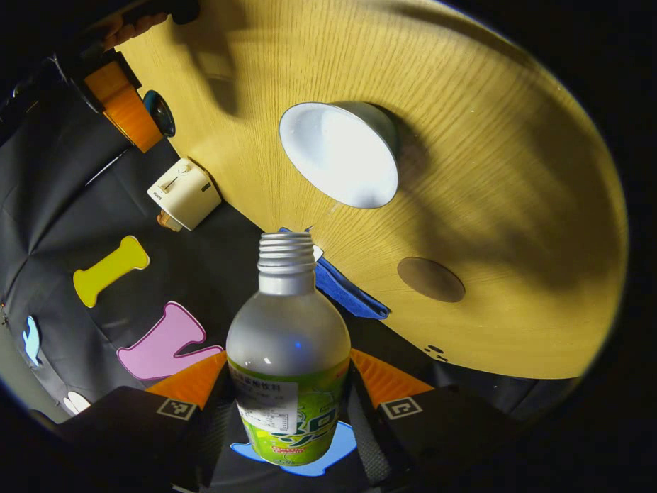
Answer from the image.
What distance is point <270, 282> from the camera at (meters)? 0.103 m
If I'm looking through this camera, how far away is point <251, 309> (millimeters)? 101 mm
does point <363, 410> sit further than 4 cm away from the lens Yes
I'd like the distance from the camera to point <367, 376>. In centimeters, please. 10.3 cm
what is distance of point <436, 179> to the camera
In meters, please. 0.160 m
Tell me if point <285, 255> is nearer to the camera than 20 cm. Yes
